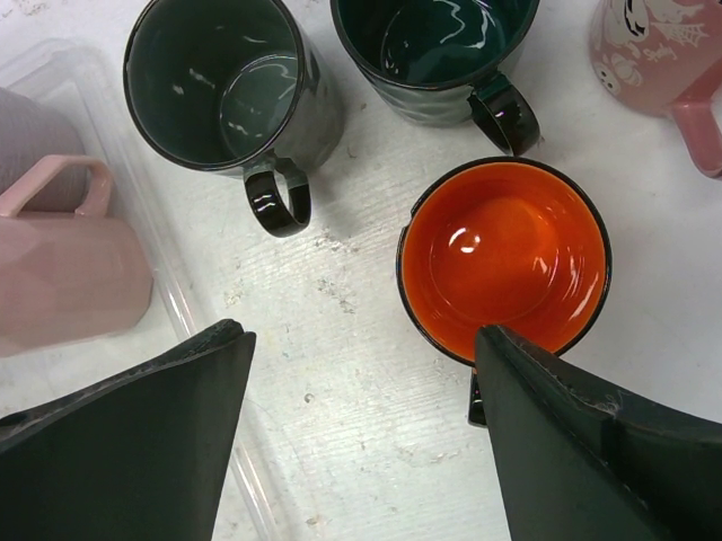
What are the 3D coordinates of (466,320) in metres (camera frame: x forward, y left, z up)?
(0.279, -0.060, -0.029)

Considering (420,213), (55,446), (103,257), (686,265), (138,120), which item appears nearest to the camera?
(55,446)

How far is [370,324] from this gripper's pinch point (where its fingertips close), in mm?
155

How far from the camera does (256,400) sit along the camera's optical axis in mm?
322

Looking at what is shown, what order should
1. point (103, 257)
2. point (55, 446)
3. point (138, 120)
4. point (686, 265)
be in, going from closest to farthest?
point (55, 446) → point (138, 120) → point (686, 265) → point (103, 257)

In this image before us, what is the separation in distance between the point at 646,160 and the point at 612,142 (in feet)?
0.070

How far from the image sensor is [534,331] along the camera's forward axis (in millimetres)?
238

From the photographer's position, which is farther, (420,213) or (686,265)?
(686,265)

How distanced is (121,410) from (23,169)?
0.272 meters

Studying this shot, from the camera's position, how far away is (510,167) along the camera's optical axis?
20.9 centimetres

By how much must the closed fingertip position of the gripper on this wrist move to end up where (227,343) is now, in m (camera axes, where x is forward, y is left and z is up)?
(-0.022, 0.034, -0.001)

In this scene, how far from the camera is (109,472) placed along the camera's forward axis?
0.072 meters

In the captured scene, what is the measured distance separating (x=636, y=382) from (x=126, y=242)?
32.1cm

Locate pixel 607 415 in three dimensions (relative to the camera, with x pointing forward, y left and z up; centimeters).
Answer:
(7.5, -3.8, -2.2)

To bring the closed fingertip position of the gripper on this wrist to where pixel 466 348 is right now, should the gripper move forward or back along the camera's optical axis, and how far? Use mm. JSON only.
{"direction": "forward", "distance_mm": 69}

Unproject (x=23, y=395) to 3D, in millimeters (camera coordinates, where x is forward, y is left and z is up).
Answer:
(360, 248, -91)

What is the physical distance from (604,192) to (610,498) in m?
0.240

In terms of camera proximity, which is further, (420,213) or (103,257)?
(103,257)

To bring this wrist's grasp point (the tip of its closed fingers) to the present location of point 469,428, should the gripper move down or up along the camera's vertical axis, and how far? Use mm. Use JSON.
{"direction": "down", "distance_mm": 77}

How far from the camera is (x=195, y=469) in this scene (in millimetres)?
106

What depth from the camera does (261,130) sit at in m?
0.306

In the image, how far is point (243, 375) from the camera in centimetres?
14.4

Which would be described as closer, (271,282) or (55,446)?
(55,446)

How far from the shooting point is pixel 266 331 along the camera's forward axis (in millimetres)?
318

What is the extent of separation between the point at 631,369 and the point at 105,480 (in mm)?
279

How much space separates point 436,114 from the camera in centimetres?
24.7

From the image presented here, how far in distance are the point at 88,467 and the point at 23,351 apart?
24.7 cm
